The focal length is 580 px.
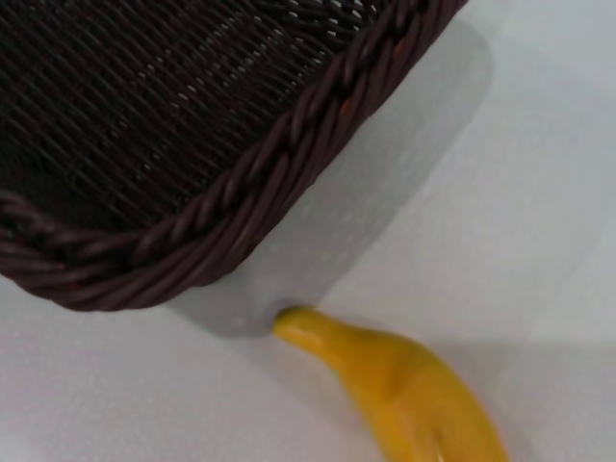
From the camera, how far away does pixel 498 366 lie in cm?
24.4

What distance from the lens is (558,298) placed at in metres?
0.26

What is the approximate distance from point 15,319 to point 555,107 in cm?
26.4

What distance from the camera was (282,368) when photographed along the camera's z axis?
24.2cm

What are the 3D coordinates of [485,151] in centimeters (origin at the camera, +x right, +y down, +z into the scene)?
(8.1, -3.8, 27.7)

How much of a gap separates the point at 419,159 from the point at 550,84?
0.259 ft

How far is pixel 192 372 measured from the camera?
241mm

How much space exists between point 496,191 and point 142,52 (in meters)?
0.18

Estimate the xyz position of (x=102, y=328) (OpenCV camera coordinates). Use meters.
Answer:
(-0.089, 0.040, 0.246)

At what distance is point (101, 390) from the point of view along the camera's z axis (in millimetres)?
238

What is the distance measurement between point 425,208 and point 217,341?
110 millimetres

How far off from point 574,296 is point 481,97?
0.341 ft

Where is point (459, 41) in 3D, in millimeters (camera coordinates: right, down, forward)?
(73, -96, 297)

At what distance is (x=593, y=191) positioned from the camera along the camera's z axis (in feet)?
0.89

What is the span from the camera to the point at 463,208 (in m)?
0.27

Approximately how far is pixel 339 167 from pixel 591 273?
12.1 centimetres

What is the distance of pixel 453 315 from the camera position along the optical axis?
251 millimetres

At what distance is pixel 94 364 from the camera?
241 millimetres
